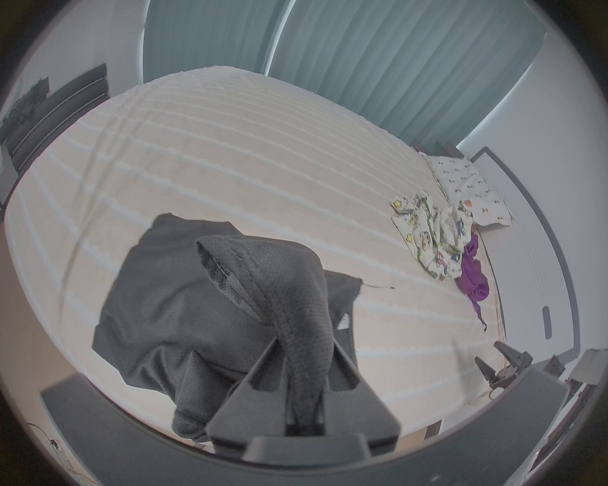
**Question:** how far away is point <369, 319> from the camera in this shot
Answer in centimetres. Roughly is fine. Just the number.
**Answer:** 24

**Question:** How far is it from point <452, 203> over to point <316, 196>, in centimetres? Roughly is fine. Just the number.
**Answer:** 87

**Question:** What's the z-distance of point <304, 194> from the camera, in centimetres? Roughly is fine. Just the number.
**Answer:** 31

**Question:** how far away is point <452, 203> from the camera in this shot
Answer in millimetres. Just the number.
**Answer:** 684

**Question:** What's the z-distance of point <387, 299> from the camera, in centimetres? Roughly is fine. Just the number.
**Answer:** 27

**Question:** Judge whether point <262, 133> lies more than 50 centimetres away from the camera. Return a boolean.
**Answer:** False

